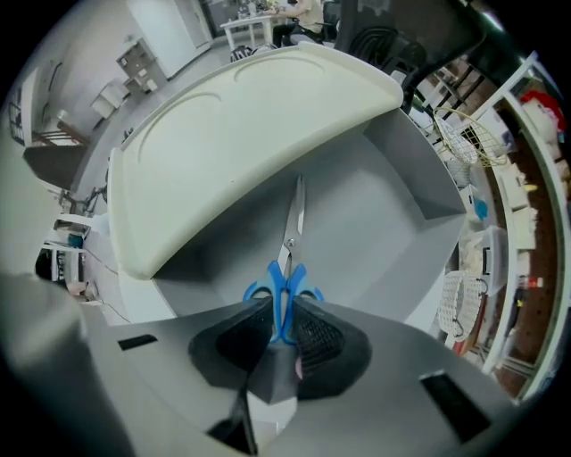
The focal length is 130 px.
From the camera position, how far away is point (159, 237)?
0.072 metres

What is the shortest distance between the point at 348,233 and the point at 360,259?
1.07 inches

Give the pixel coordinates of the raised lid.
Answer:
[233,135]

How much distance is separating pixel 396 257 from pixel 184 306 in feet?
0.619

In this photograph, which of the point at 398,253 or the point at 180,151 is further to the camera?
the point at 398,253

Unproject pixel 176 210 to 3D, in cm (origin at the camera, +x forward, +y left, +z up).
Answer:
(7.4, 7.1, 1.4)

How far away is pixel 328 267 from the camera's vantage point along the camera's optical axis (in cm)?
11.4

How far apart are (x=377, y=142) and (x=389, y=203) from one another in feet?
0.229

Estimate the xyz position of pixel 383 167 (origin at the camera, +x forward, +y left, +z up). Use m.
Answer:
(0.121, -0.109, 0.070)

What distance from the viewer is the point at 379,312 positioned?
10.8cm

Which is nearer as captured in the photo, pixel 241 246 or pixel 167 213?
pixel 167 213

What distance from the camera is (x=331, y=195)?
0.390 feet

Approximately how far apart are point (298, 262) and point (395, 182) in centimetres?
13.8

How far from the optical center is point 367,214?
118 mm

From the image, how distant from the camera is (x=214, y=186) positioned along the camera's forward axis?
7.0 centimetres

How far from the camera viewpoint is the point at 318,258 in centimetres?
11.5

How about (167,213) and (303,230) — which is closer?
(167,213)

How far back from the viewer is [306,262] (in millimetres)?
117
